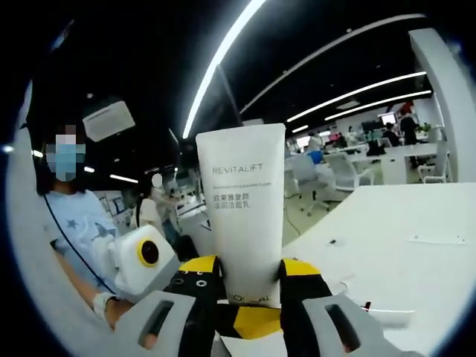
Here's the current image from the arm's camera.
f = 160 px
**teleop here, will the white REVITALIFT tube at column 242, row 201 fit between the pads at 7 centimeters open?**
yes

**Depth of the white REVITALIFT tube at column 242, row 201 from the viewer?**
8.6 centimeters

